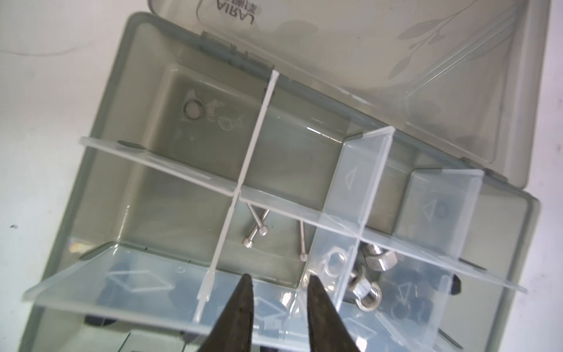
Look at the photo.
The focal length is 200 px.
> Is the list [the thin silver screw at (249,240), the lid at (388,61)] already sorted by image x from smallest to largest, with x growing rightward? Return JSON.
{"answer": "yes"}
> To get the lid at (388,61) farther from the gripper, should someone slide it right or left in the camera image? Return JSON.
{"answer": "right"}
